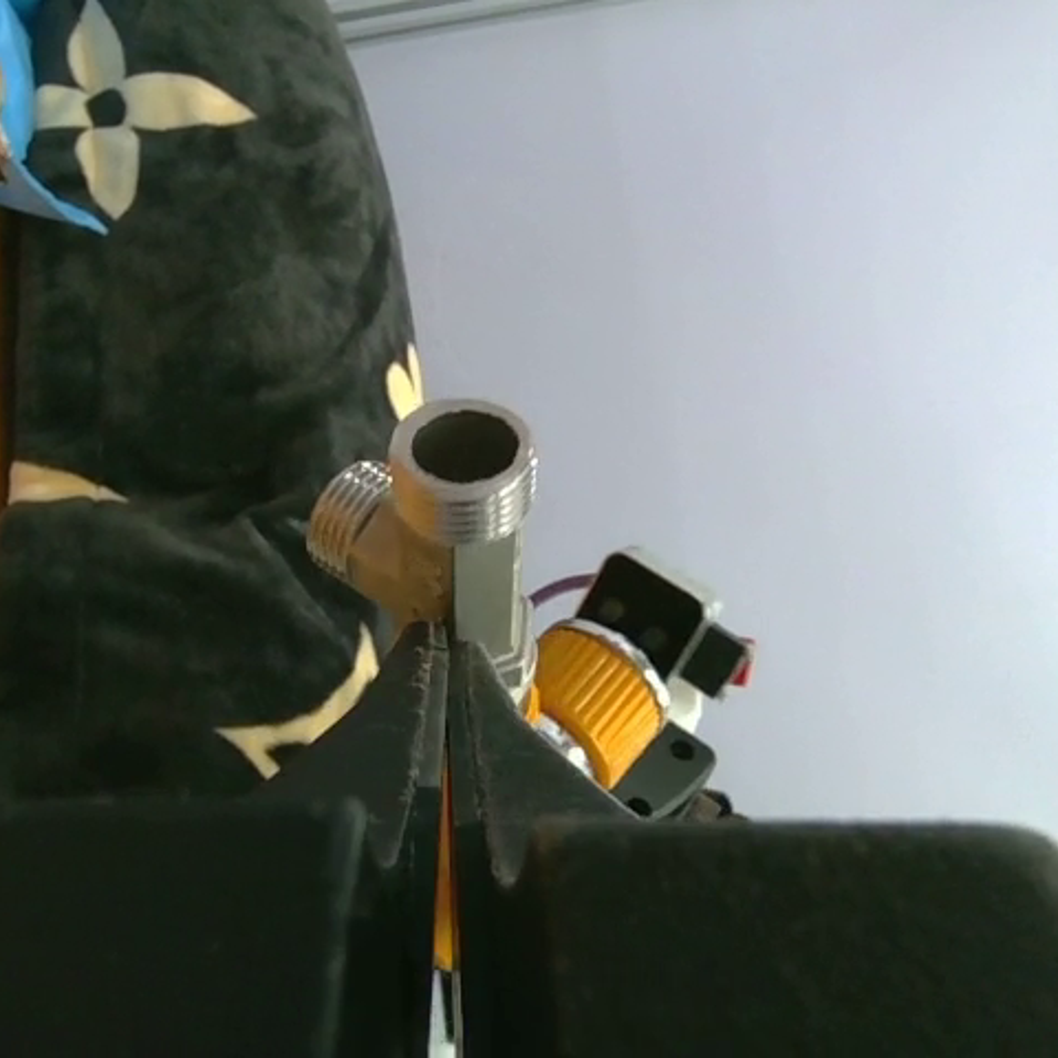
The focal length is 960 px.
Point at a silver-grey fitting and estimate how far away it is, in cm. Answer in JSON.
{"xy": [417, 519], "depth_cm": 13.5}
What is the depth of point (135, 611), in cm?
43.3
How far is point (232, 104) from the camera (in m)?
0.542
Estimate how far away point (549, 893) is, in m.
0.036
